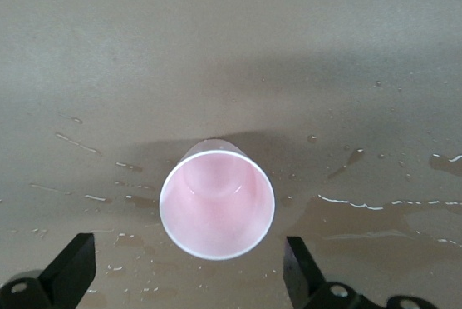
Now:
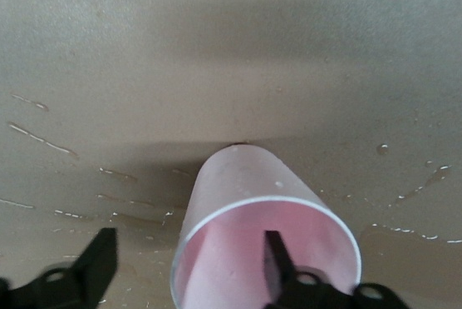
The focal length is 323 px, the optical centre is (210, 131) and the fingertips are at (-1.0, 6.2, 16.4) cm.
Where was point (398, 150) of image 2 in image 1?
[323, 139]
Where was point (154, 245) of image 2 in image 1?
[155, 219]
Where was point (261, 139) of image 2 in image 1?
[225, 135]
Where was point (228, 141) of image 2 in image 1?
[203, 137]
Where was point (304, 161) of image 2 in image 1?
[257, 150]
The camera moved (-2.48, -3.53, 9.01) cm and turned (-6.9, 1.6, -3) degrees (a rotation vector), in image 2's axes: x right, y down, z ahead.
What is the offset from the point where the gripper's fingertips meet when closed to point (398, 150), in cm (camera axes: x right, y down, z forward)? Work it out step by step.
In image 1: (323, 139)
Lens distortion: small
Without the rotation = (323, 139) rotated by (6.9, -1.6, 3) degrees = (314, 106)
Parallax in x = 314 − 398 = -84 px
Pixels from centre = 314 − 210 = 104 px
Depth = (focal length × move right − pixels from centre × move ahead) ÷ parallax = (323 × (-2.48) − 104 × 9.01) ÷ (-84) = (-801.04 − 937.04) ÷ (-84) = -1738.08 ÷ (-84) = 20.7 cm
Right of the camera ≈ 12.2 cm
Down from the camera ≈ 1.2 cm
From the fingertips = (right, down, depth) − fingertips = (12.2, 1.2, 20.7) − (-1.0, 6.2, 16.4) = (13.2, -5.0, 4.3) cm
Between the fingers? no
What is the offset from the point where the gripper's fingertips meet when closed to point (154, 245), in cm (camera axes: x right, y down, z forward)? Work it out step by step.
In image 1: (155, 219)
Lens distortion: small
Without the rotation = (155, 219) rotated by (6.9, -1.6, 3) degrees = (144, 176)
Parallax in y = 176 − 245 = -69 px
Pixels from centre = 176 − 131 = 45 px
Depth = (focal length × move down − pixels from centre × move ahead) ÷ parallax = (323 × (-3.53) − 45 × 9.01) ÷ (-69) = (-1140.19 − 405.45) ÷ (-69) = -1545.64 ÷ (-69) = 22.4 cm
Right of the camera = (x − centre x) × depth ÷ focal length = (154 − 210) × 22.4 ÷ 323 = -3.9 cm
Down from the camera = (y − centre y) × depth ÷ focal length = (245 − 131) × 22.4 ÷ 323 = 7.9 cm
From the fingertips = (right, down, depth) − fingertips = (-3.9, 7.9, 22.4) − (-1.0, 6.2, 16.4) = (-2.9, 1.7, 6.0) cm
Between the fingers? no
